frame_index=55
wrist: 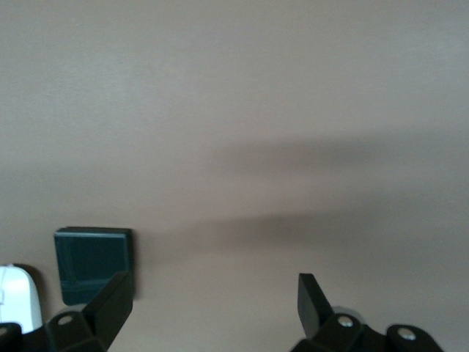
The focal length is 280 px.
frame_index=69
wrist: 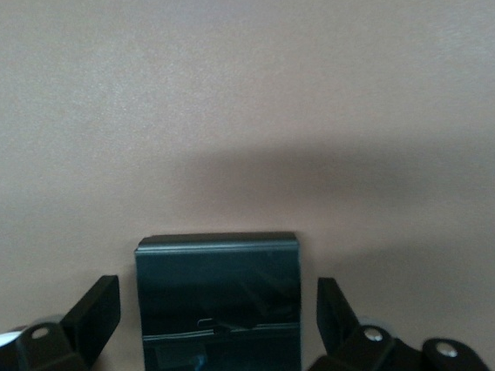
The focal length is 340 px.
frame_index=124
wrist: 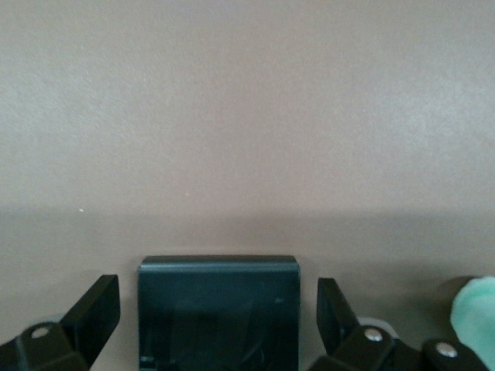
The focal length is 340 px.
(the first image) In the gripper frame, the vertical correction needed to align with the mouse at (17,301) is eight centimetres down.
